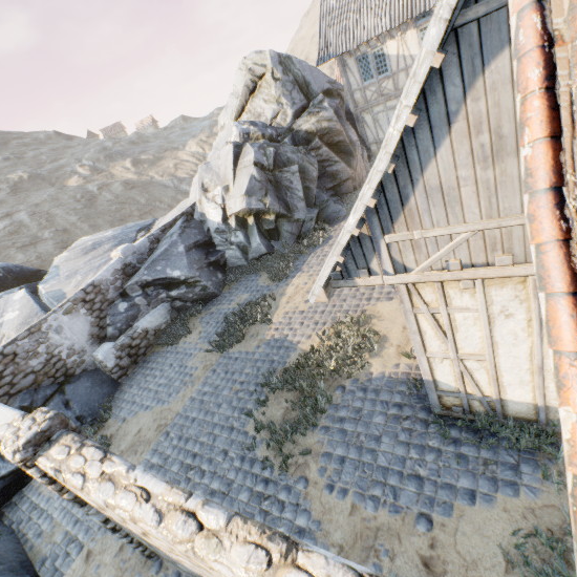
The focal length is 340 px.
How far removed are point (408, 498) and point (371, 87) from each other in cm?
1908

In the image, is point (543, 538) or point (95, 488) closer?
point (95, 488)

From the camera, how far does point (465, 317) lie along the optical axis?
4500 mm

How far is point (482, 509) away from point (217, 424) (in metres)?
5.33

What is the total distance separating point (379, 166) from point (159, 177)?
2295 inches

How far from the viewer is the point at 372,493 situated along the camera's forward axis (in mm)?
5318

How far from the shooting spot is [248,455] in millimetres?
6786

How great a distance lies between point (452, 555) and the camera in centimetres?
436

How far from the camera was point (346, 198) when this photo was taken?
15498 mm

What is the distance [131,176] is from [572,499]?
64.7m

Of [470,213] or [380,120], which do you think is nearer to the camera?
[470,213]

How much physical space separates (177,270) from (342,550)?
1028 centimetres

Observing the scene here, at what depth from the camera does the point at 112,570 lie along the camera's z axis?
5.96 m

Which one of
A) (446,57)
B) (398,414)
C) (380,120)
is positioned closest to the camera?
(446,57)

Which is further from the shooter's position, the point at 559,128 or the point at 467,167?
the point at 467,167

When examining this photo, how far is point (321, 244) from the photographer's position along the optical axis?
13.5m

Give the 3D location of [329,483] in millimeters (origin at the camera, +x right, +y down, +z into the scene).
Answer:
(693, 3276, 5709)

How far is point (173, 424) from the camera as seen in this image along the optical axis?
8402mm

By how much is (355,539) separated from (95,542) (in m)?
5.17

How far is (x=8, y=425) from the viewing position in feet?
17.5

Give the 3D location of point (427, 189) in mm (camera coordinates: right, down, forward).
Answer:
(1436, -1030, 3495)

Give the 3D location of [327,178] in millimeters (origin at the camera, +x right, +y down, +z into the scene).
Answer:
(1839, -5178, 15799)

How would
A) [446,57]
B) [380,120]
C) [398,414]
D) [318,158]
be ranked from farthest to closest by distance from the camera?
[380,120] > [318,158] > [398,414] > [446,57]
